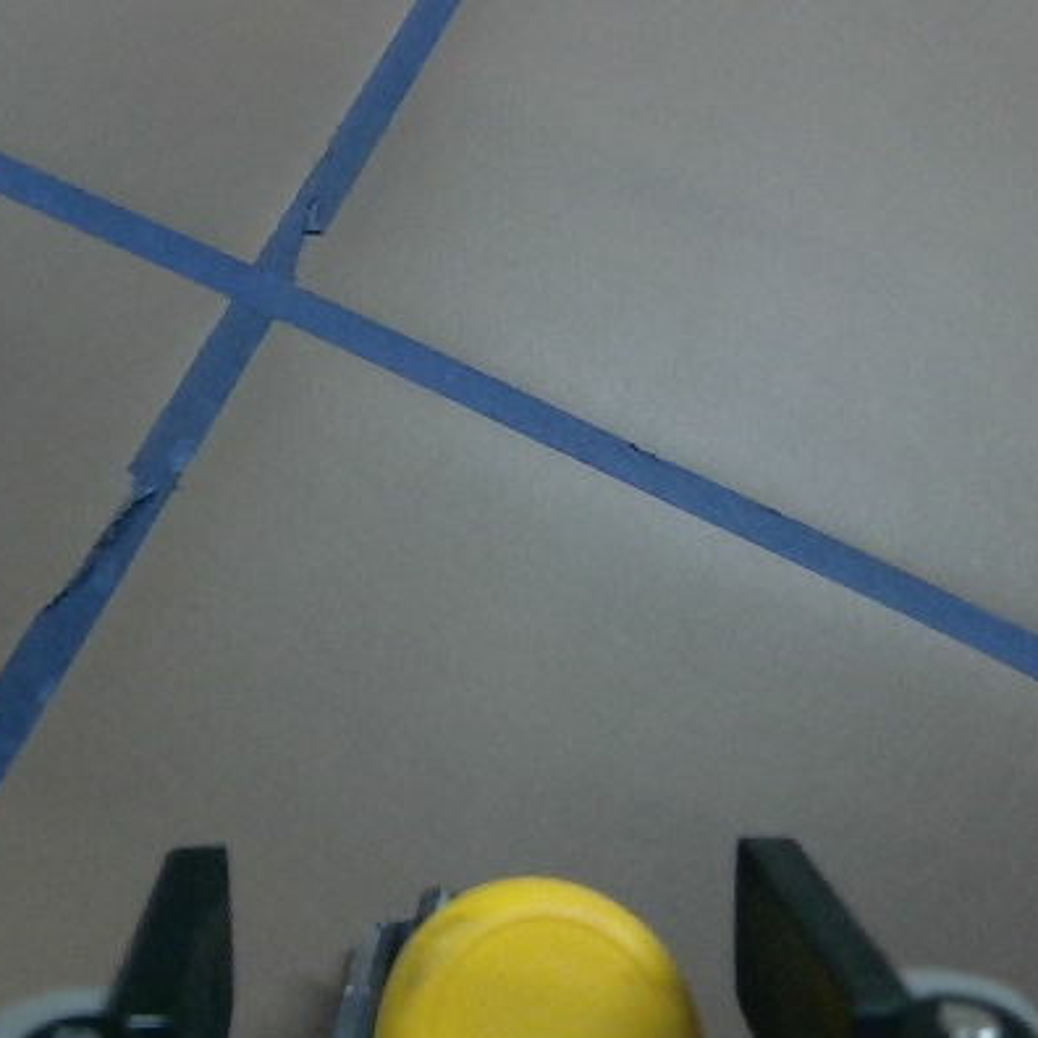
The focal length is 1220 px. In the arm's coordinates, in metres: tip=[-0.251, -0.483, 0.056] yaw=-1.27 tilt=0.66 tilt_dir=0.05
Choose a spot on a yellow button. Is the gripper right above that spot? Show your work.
Yellow button: pixel (538, 986)
Going straight down, the gripper lands at: (477, 900)
Error right in the picture ≈ 0.000 m
Error up in the picture ≈ -0.014 m
Picture right, in the arm's axes = (cos(yaw), sin(yaw)) = (cos(-1.27), sin(-1.27)) = (0.296, -0.955)
Picture up, in the arm's axes = (-sin(yaw), cos(yaw)) = (0.955, 0.296)
Move = error right × picture right + error up × picture up = 0.000 × (0.296, -0.955) + (-0.014) × (0.955, 0.296) = (-0.013, -0.004) m
New position = tip + move = (-0.251, -0.483) + (-0.013, -0.004) = (-0.264, -0.487) m
Distance to move = √((-0.013)² + (-0.004)²) = 0.014 m
Lined up (within 0.02 m)? 0.014 < 0.02, so yes
